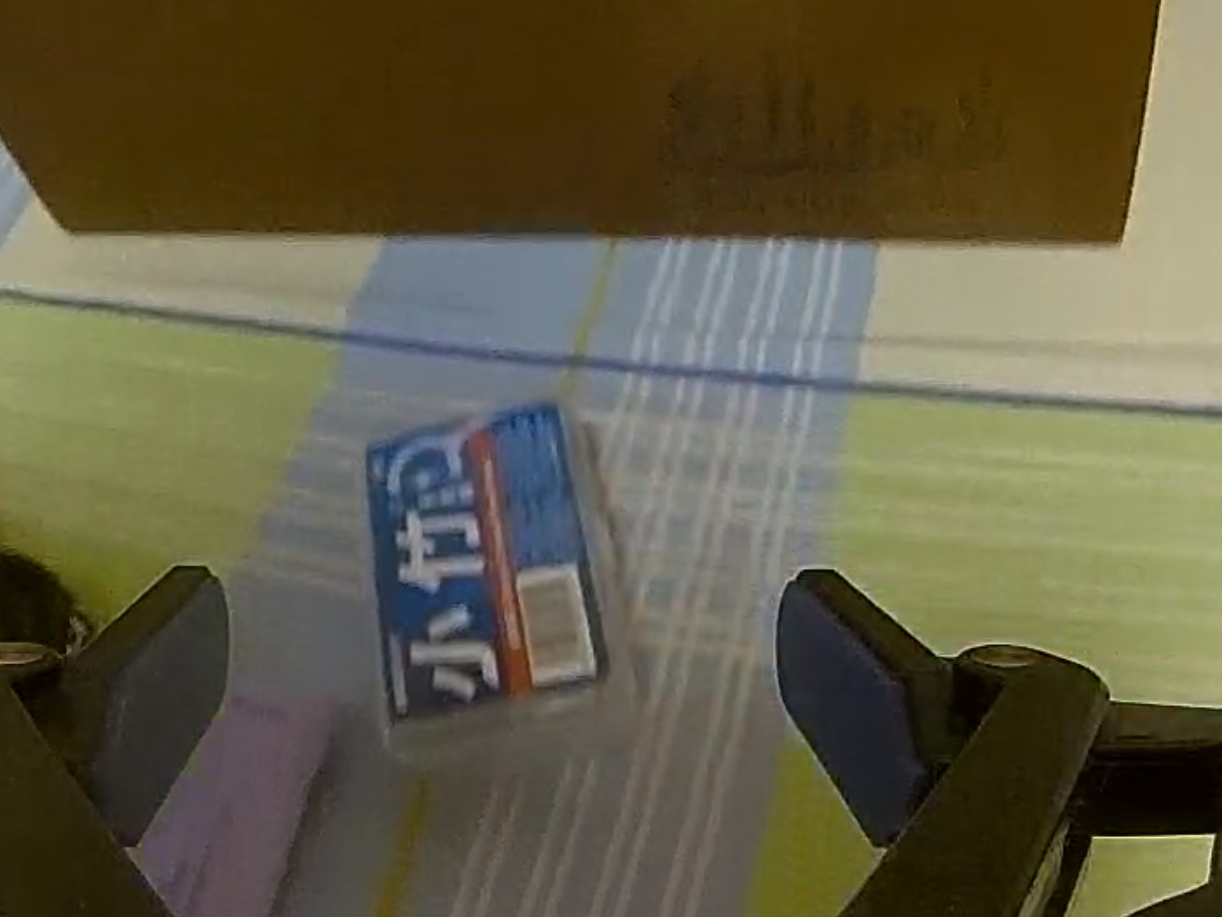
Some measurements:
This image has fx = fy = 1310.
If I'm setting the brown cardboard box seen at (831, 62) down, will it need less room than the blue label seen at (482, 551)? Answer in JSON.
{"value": "no"}

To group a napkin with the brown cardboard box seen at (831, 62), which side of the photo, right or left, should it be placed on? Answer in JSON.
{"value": "right"}

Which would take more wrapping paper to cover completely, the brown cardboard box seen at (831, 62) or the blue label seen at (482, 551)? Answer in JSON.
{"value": "the brown cardboard box"}

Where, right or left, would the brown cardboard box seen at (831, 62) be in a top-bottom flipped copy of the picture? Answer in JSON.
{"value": "right"}

